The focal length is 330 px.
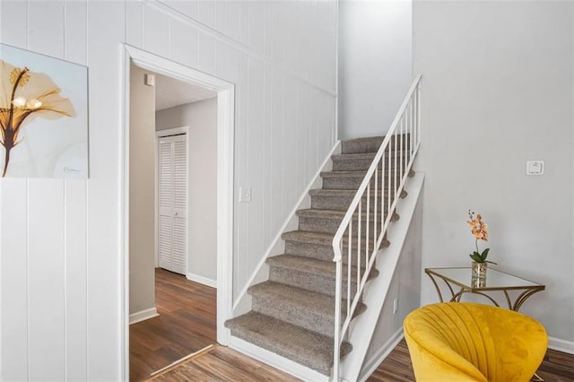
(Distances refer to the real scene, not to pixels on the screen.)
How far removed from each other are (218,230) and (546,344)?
2111 mm

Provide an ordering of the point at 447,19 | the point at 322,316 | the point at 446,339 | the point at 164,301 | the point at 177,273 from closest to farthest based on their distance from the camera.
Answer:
the point at 446,339, the point at 322,316, the point at 447,19, the point at 164,301, the point at 177,273

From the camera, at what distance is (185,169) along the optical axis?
4.71 meters

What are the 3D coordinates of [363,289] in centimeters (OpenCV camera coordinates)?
(56, 72, 241)

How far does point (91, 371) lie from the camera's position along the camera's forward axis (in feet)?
6.03

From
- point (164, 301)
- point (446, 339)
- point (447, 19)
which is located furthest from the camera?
point (164, 301)

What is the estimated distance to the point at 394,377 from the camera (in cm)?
221

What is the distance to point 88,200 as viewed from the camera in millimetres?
1790

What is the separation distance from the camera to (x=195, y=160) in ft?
14.8

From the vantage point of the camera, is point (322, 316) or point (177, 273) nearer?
point (322, 316)

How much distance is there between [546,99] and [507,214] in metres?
0.96

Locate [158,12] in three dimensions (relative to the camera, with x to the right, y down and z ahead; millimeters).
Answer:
(-825, -1146, 2104)

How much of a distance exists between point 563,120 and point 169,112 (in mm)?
4623

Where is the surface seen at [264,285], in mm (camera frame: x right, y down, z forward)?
(-195, 805, 2795)

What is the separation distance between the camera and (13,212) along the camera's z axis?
1542 mm

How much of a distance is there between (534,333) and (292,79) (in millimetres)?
2701

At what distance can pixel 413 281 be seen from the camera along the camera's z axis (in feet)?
9.90

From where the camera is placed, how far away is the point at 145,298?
3.19 metres

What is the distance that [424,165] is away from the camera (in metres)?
3.21

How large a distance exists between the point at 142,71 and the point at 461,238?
10.8 feet

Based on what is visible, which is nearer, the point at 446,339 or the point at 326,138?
the point at 446,339

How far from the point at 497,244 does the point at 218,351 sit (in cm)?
248
